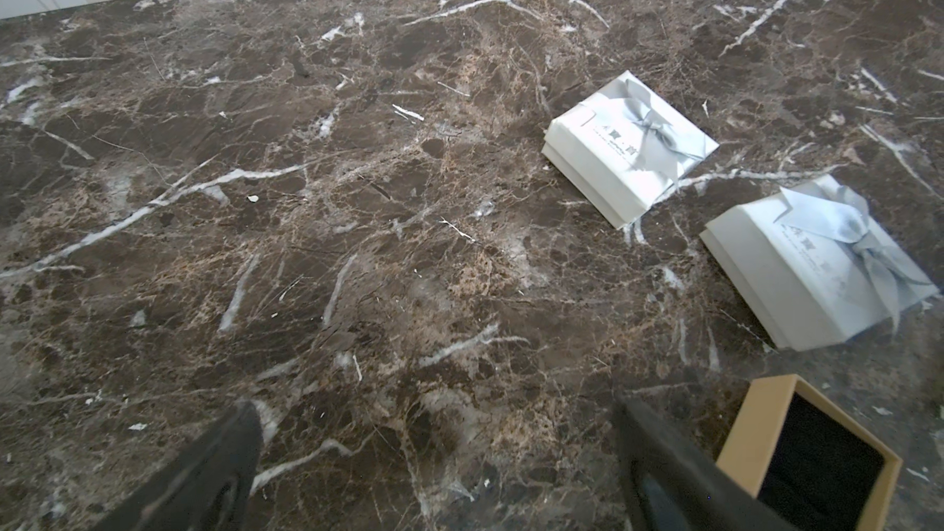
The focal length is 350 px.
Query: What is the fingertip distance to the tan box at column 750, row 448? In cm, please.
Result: 17.1
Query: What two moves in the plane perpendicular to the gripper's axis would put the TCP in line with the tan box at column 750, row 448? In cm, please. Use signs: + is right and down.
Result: 14.7, 7.7
